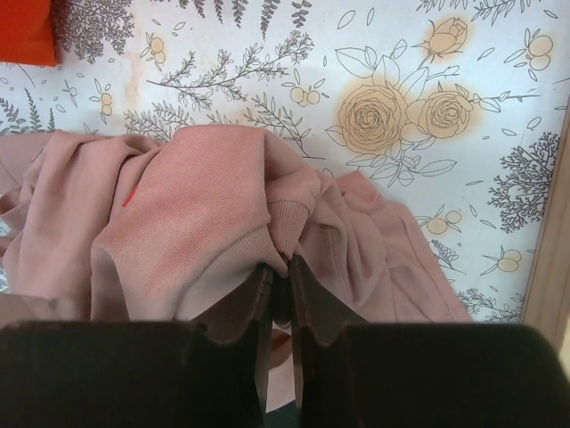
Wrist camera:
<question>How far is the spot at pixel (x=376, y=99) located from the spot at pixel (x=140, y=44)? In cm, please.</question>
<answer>Around 16.6 centimetres</answer>
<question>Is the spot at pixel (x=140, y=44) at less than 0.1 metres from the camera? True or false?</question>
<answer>False</answer>
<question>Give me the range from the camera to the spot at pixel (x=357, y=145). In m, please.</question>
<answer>Around 0.216 metres</answer>
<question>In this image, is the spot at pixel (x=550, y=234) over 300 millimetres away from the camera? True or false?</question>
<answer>False</answer>
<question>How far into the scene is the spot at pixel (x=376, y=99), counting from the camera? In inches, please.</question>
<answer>Around 8.1 inches</answer>
